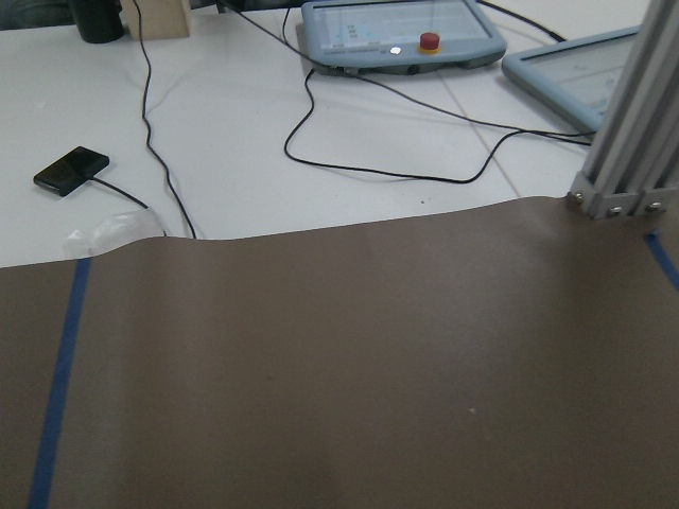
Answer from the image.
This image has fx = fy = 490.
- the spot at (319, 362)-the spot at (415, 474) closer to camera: The spot at (415, 474)
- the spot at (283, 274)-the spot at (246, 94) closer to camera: The spot at (283, 274)
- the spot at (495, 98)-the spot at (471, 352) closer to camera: The spot at (471, 352)
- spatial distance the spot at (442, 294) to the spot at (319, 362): 90mm
